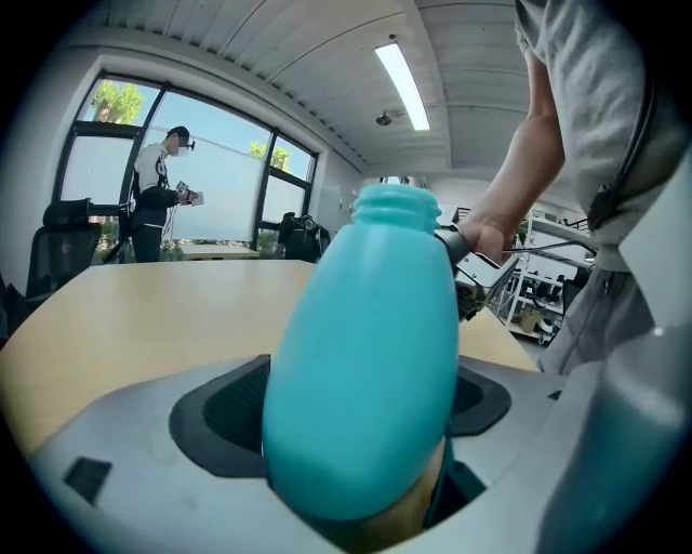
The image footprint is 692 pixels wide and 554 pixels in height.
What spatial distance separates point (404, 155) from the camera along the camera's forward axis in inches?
109.43

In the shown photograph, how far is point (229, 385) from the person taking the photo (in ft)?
0.318

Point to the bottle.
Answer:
[362, 368]

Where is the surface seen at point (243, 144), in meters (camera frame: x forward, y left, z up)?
(1.694, 1.518, 1.888)

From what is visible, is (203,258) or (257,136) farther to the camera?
(257,136)

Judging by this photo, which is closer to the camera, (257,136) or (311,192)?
(257,136)

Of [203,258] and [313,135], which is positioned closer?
[203,258]

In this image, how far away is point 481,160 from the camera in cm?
208.8

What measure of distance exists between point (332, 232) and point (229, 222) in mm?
1604

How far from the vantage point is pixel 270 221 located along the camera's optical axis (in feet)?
7.969

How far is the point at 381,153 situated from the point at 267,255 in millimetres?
3028

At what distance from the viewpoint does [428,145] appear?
7.433ft

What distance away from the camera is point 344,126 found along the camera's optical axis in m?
2.181

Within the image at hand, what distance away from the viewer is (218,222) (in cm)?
179.9

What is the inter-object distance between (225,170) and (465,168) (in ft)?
13.007

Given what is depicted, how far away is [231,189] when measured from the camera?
181.2 centimetres

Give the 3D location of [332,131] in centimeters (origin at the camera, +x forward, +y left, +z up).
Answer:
(236.8, 32.5, 263.4)

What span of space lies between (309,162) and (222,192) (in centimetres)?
175.1
